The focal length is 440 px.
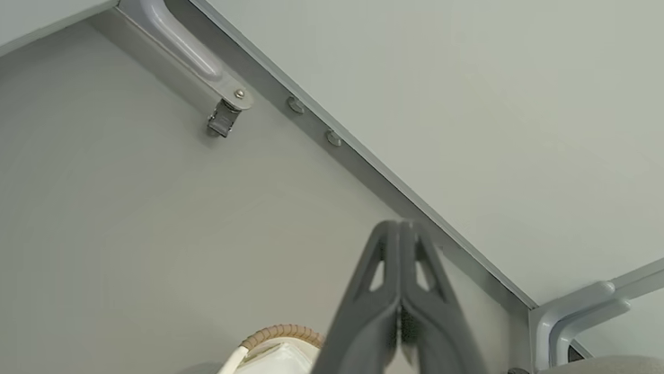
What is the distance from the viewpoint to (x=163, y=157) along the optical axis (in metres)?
0.622

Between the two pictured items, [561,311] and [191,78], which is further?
[561,311]

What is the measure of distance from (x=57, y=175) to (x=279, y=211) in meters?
0.288

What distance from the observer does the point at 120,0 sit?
60.4 cm

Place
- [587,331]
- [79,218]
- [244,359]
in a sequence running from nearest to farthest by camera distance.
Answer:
[244,359], [79,218], [587,331]

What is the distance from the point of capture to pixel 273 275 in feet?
2.054

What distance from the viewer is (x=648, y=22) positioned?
20.98 inches

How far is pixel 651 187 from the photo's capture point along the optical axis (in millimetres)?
660

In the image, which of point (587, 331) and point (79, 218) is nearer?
point (79, 218)

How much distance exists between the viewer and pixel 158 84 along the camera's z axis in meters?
0.687

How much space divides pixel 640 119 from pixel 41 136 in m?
0.798

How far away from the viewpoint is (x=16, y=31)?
0.475 meters

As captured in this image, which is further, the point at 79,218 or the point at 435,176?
the point at 435,176

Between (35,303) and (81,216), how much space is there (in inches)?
4.27

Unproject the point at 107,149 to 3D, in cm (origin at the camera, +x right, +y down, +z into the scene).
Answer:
(-27.7, -4.6, 58.0)

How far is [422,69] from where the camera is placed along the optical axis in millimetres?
668

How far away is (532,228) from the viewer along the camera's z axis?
2.547 ft

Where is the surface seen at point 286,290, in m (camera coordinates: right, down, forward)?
(-0.063, 0.147, 0.626)

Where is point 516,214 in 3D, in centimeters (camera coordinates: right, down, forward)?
(33.9, 4.9, 76.8)

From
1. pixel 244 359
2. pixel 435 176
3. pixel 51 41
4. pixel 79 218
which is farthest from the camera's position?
pixel 435 176

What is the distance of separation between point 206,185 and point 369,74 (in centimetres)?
30.1

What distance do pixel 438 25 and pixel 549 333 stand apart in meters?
0.658

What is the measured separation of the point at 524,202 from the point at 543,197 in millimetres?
34
